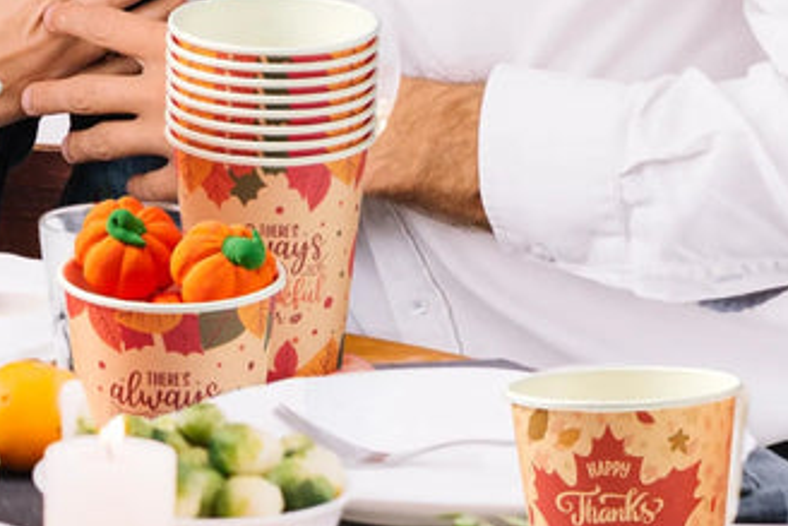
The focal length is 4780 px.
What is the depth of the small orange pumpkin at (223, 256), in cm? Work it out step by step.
Opposite edges: (169, 262), (275, 261)
Physical span: about 3.9 cm
Span in pixels = sqrt((275 - 169)^2 + (262 - 261)^2) = 106 px
Distance = focal length * physical span / span in pixels = 4780 * 3.9 / 106 = 175.9 cm
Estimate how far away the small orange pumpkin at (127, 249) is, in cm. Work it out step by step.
Opposite edges: (75, 242), (178, 242)
Physical span: about 3.8 cm
Span in pixels = 178 - 75 = 103 px
Distance = focal length * physical span / span in pixels = 4780 * 3.8 / 103 = 176.3 cm
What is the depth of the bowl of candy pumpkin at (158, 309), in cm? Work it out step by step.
Opposite edges: (132, 197), (132, 415)
Physical span: about 8.0 cm
Span in pixels = 415 - 197 = 218 px
Distance = focal length * physical span / span in pixels = 4780 * 8.0 / 218 = 175.4 cm
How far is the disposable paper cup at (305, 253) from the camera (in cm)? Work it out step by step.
Opposite edges: (272, 166), (272, 379)
Physical span: about 8.3 cm
Span in pixels = 379 - 166 = 213 px
Distance = focal length * physical span / span in pixels = 4780 * 8.3 / 213 = 186.3 cm
